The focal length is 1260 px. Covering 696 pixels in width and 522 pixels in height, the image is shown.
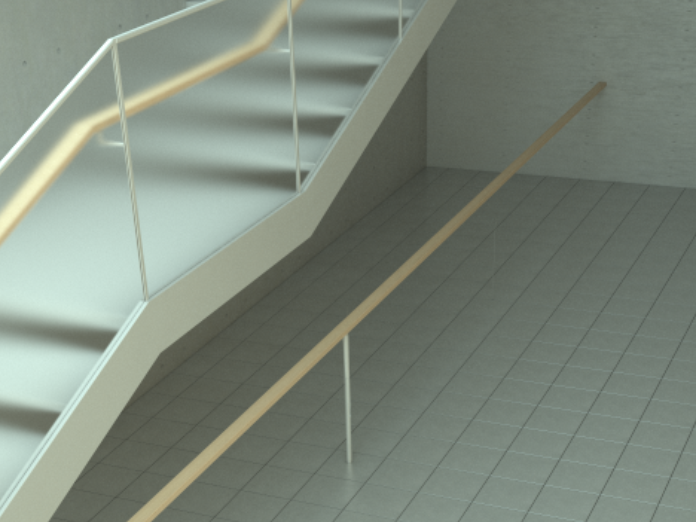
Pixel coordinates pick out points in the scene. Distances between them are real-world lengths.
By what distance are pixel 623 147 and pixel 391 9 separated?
516 centimetres

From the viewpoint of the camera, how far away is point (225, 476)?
738 centimetres

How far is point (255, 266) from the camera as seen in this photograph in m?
6.35

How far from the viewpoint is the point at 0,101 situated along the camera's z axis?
275 inches

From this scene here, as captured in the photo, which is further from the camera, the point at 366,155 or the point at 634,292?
the point at 366,155

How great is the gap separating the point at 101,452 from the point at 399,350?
2334 mm

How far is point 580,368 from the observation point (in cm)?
864

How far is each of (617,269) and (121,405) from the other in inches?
232

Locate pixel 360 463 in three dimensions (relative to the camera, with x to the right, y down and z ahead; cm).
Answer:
(8, 117, 749)

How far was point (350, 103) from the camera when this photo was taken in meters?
7.28

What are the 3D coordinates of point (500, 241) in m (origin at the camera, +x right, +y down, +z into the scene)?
(1.26, -0.13, 11.03)

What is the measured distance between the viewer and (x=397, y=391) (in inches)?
330

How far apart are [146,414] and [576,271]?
12.6ft

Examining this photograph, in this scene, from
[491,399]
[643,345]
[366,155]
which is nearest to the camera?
[491,399]

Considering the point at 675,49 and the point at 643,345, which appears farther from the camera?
the point at 675,49

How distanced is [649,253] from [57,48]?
5230 mm

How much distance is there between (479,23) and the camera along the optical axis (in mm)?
12516

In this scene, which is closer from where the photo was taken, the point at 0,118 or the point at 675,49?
the point at 0,118

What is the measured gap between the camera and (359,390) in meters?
8.43

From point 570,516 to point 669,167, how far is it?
6012 millimetres

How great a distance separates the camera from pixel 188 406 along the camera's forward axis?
8283 millimetres

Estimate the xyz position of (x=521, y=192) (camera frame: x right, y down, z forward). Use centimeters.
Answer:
(158, -57, 1224)

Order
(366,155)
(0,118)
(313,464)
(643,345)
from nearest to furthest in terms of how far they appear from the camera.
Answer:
1. (0,118)
2. (313,464)
3. (643,345)
4. (366,155)
